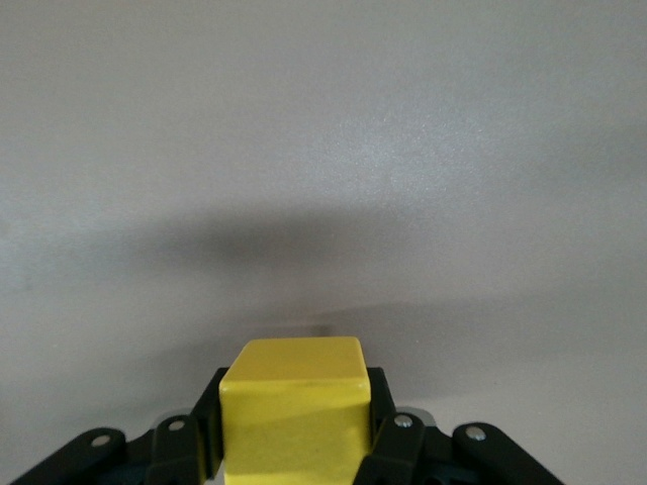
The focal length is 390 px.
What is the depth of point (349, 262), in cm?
20.0
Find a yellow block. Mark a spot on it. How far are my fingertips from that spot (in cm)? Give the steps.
Where the fingertips would meet: pixel (300, 386), depth ~ 16.4 cm
Yellow block: pixel (295, 394), depth ~ 12.5 cm
Ahead = object depth - fingertip depth = 12.5 - 16.4 = -3.9 cm
Right of the fingertips ~ 0.1 cm
Down from the fingertips ~ -1.2 cm
Total distance = sqrt(ahead**2 + right**2 + down**2) = sqrt((-3.9)**2 + 0.1**2 + (-1.2)**2) = 4.1 cm
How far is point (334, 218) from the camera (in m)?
0.198
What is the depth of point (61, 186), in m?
0.199
